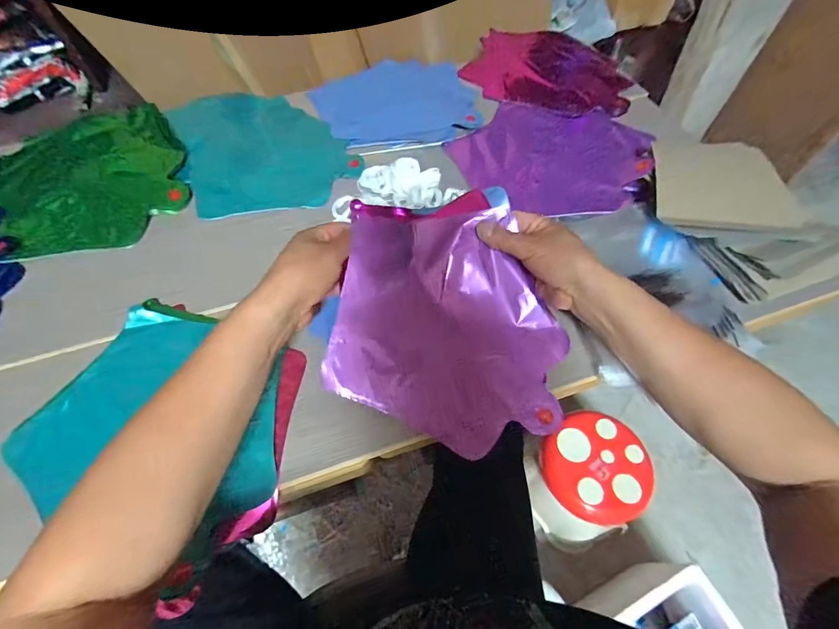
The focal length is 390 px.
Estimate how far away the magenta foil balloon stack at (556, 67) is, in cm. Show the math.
Opposite edges: (458, 70), (629, 105)
True size ≈ 31.2 cm
Apparent size = √((629 - 458)² + (105 - 70)²) = 175 px
Depth = focal length × true size / apparent size = 390 × 31.2 / 175 = 69.5 cm
